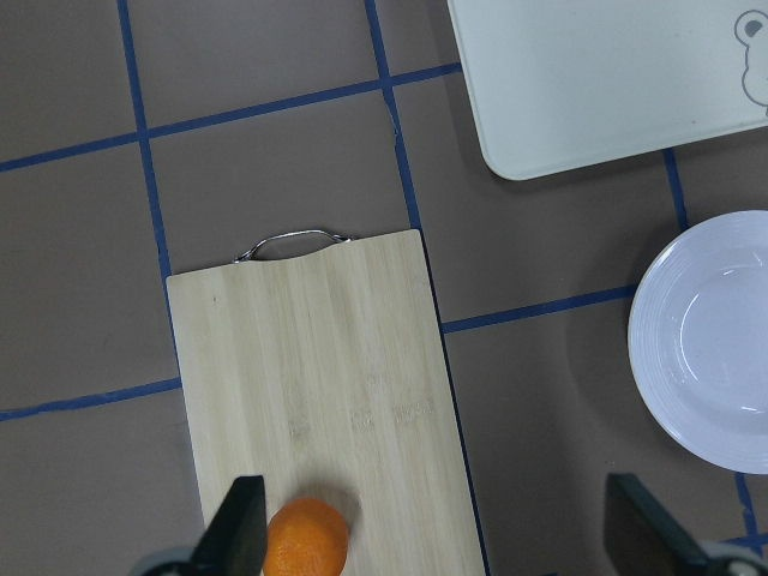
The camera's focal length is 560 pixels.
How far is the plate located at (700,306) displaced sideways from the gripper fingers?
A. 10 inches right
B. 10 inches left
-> A
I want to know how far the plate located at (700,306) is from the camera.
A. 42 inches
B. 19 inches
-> B
